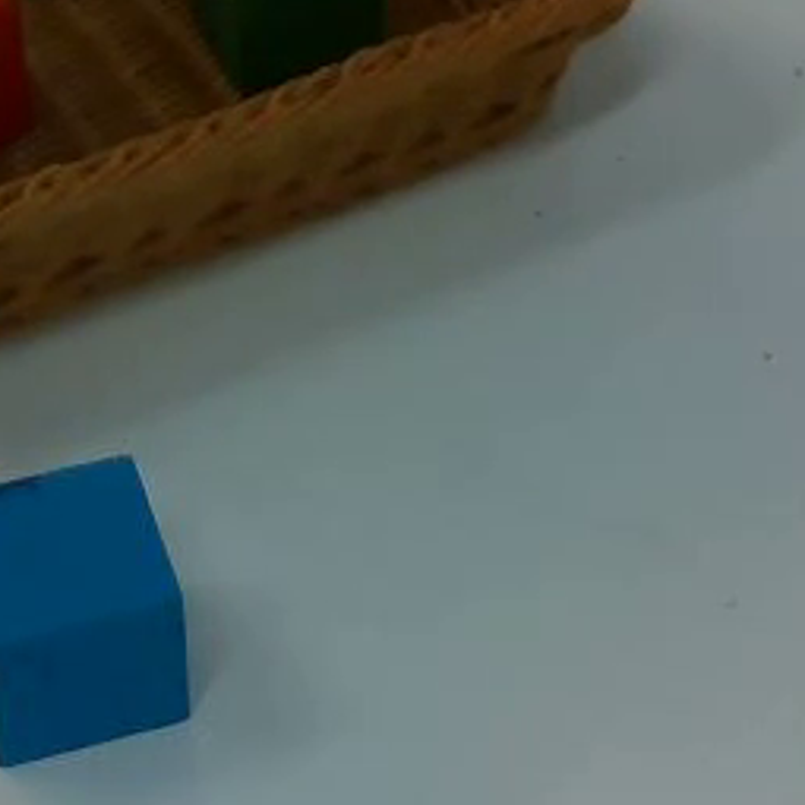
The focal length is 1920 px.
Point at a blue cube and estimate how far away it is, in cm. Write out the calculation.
Pixel: (64, 576)
Opposite edges: (38, 477), (104, 741)
Size in the image = √((104 - 38)² + (741 - 477)²) = 272 px
Real size ≈ 6.7 cm
Depth = focal length × real size / size in the image = 1920 × 6.7 / 272 = 47.3 cm
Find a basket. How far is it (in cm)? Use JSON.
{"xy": [146, 172], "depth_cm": 52.4}
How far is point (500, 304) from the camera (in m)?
0.57
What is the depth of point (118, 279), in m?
0.57
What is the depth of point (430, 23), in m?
0.65
